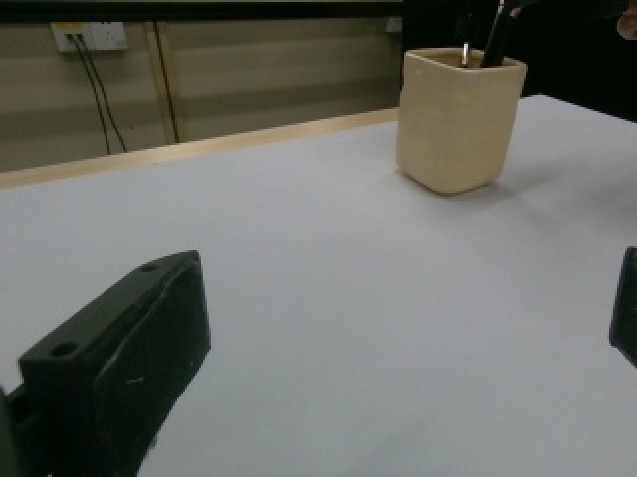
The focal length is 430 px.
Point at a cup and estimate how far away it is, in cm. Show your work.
Pixel: (460, 120)
Endpoints: (449, 193), (464, 68)
Size in pixels = √((464 - 449)² + (193 - 68)²) = 126 px
Actual size ≈ 10.2 cm
Distance from the camera = focal length · actual size / size in pixels = 430 · 10.2 / 126 = 34.8 cm
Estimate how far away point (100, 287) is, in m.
0.257
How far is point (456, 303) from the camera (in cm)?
26.4
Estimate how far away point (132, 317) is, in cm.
6.7
